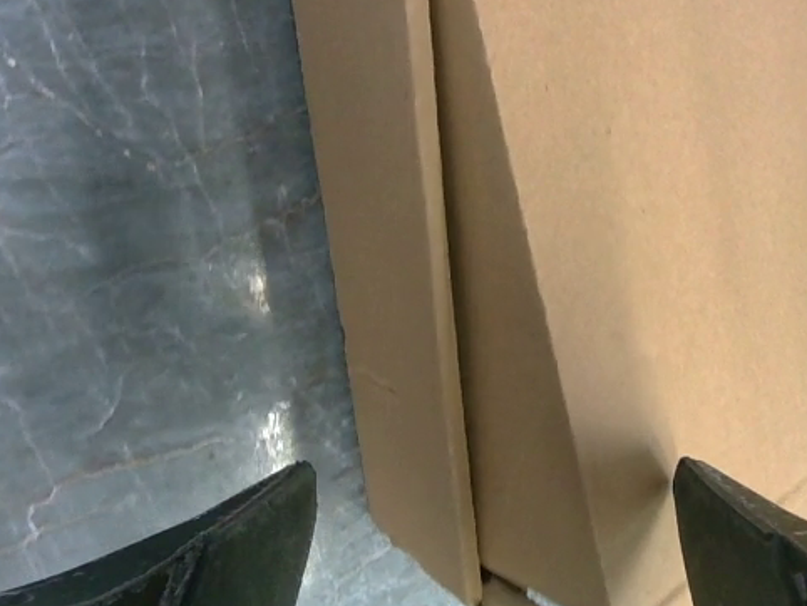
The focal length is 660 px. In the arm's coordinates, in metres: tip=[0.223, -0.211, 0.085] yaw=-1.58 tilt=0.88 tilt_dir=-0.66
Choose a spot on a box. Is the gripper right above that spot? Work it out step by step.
Box: at (637, 235)
Going straight down, the gripper lands at: (474, 462)
Offset right in the image ≈ 0.030 m
Offset up in the image ≈ 0.052 m
Image right, in the arm's axes = (cos(yaw), sin(yaw)) = (cos(-1.58), sin(-1.58)) = (-0.009, -1.000)
Image up, in the arm's axes = (-sin(yaw), cos(yaw)) = (1.000, -0.009)
Move = offset right · image right + offset up · image up = 0.030 · (-0.009, -1.000) + 0.052 · (1.000, -0.009) = (0.052, -0.030) m
Target = tip + move = (0.223, -0.211) + (0.052, -0.030) = (0.275, -0.241) m
Distance to move = √(0.052² + (-0.030)²) = 0.060 m
Lined up (within 0.02 m)? 0.060 ≥ 0.02, so no
